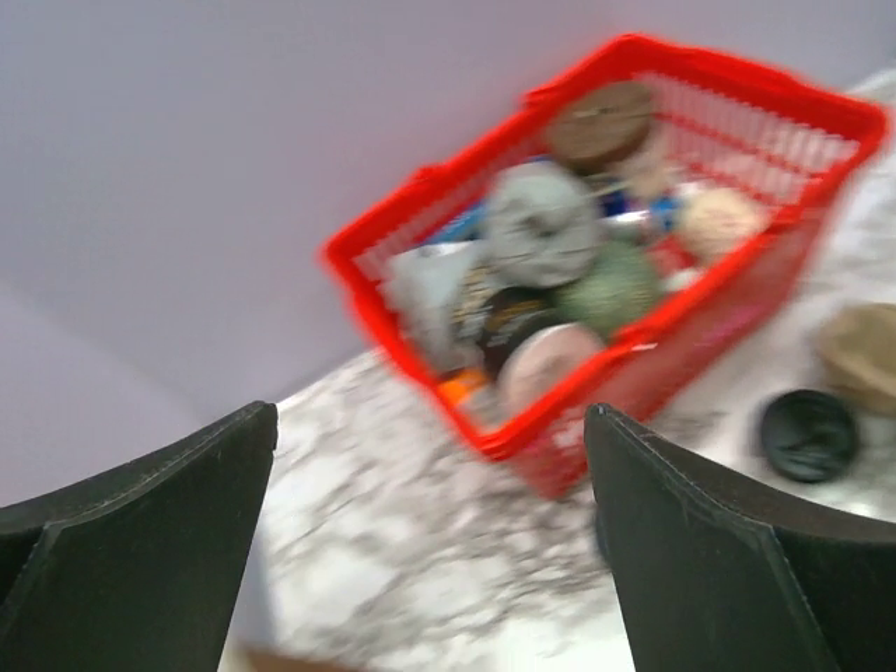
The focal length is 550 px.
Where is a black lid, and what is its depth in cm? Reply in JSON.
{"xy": [807, 427], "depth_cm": 53.9}
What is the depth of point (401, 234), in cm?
61.5
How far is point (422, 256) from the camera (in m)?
0.58
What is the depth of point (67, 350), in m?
0.59
